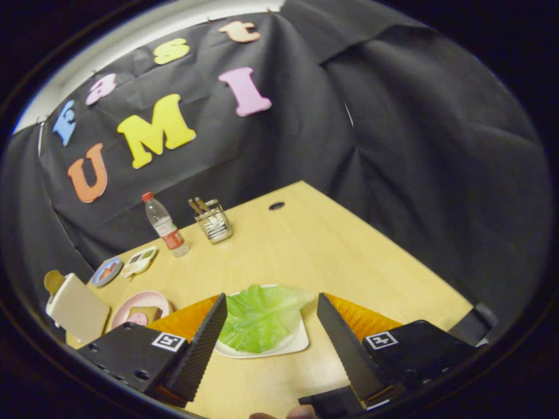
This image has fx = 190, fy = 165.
Give the 3D distance separating the leafy greens at (259, 317) and the pink plate at (159, 302).
A: 0.162 metres
B: 0.237 metres
C: 0.347 metres
B
dist the white tray at (290, 345) to point (435, 184)?
A: 1.236 metres
B: 2.196 metres
C: 0.392 metres
D: 0.696 metres
D
Guess how far the leafy greens at (259, 317) is from the lens.
A: 0.436 metres
B: 0.207 metres
C: 0.098 metres
D: 0.047 metres
B
